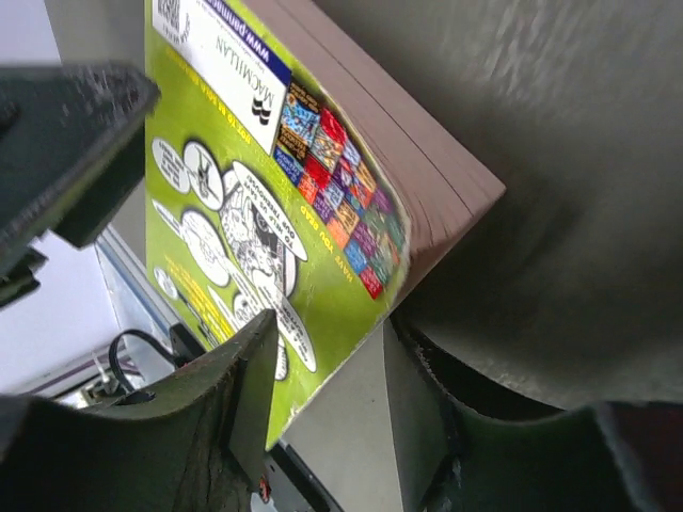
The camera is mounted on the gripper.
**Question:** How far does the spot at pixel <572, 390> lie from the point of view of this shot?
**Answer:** I'd say 10.9 centimeters.

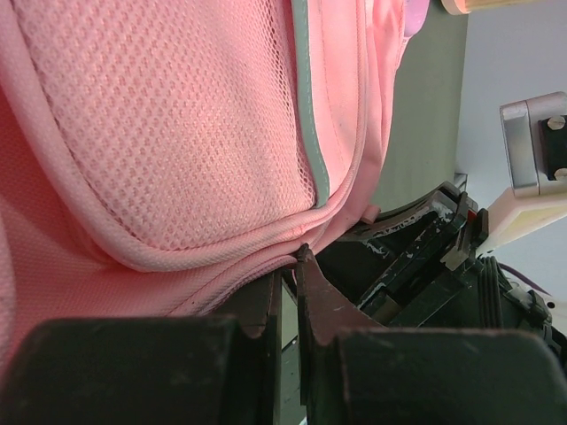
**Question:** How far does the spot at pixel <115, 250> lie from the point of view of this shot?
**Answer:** I'd say 8.1 centimeters.

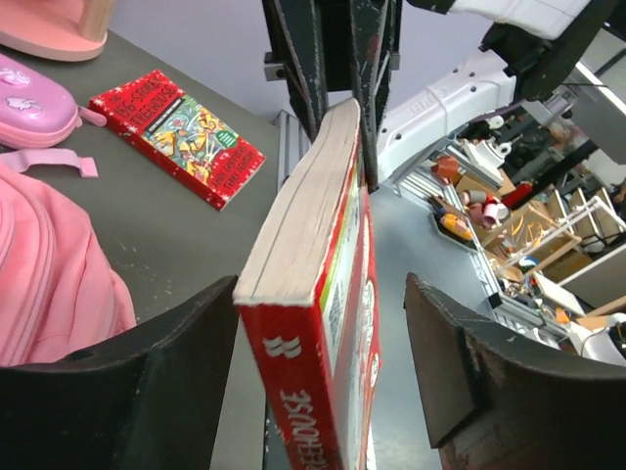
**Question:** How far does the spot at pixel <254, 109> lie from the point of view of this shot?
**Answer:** I'd say 75.7 centimeters.

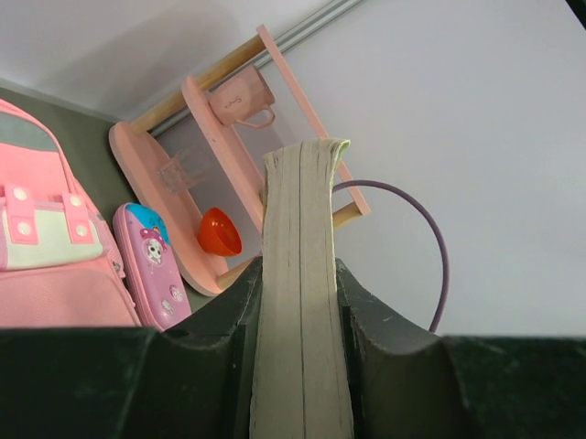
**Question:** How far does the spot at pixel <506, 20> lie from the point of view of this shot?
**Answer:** I'd say 74.9 centimeters.

